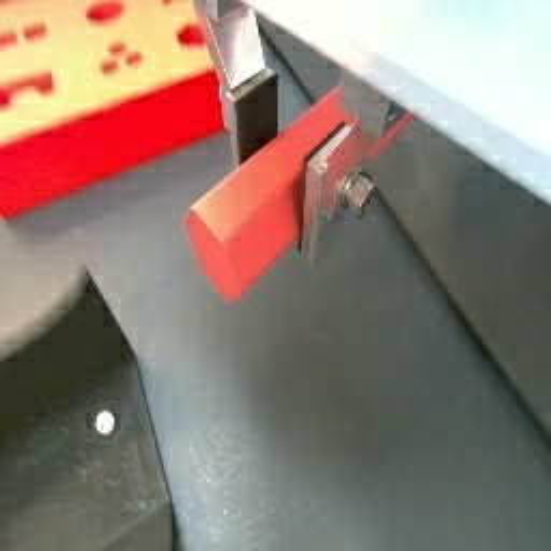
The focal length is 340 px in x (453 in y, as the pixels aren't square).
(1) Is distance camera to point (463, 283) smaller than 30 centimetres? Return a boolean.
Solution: true
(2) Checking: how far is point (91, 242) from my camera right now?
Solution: 26.1 centimetres
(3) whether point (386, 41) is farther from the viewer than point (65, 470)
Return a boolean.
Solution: false
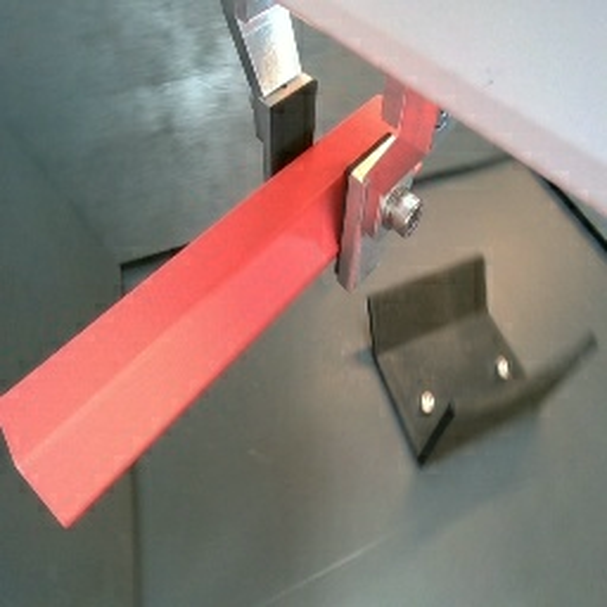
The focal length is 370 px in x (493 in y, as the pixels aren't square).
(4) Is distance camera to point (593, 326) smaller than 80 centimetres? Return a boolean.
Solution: true
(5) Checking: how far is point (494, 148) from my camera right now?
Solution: 46.3 centimetres
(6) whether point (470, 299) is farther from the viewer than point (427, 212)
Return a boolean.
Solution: false
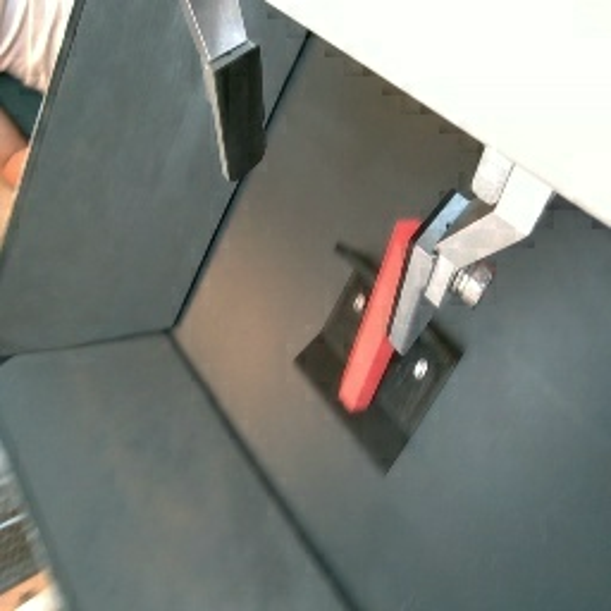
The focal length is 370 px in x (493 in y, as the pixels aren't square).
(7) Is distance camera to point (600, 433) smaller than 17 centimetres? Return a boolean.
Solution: false
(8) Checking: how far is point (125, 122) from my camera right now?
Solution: 41.2 centimetres
